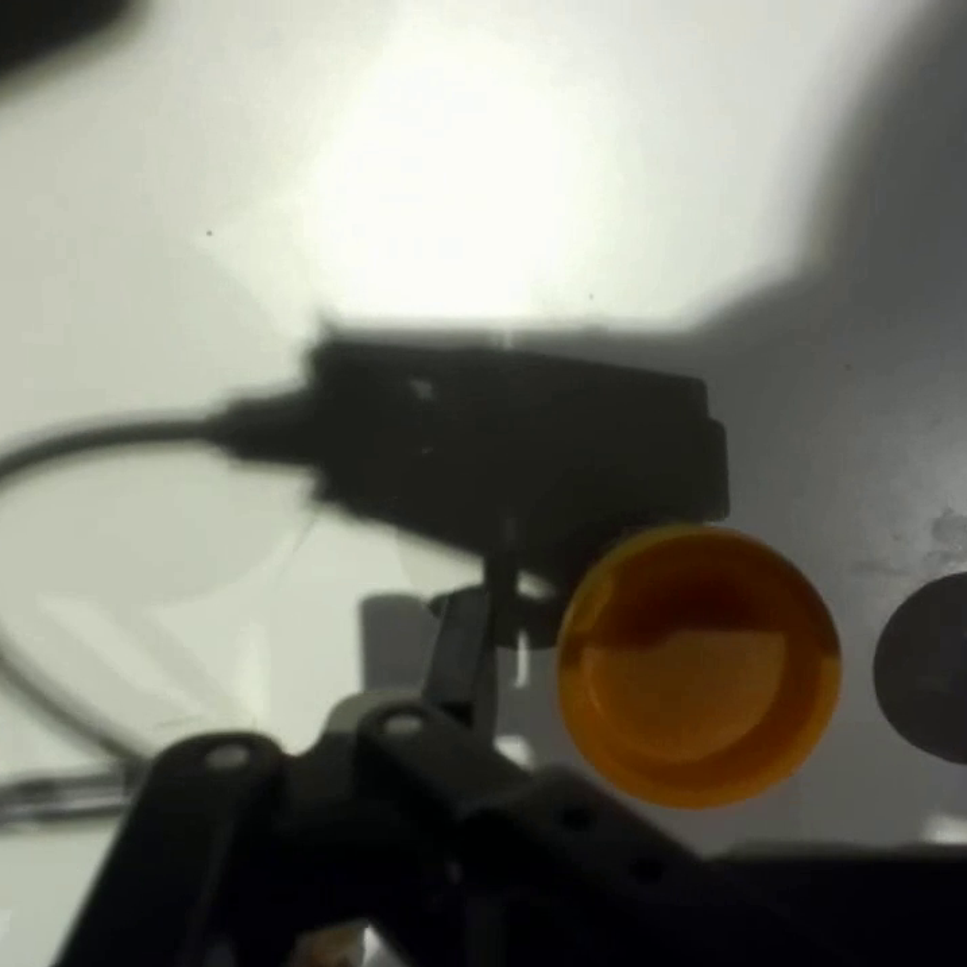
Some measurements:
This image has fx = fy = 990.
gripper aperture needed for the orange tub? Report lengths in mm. 52
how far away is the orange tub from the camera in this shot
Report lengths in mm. 180
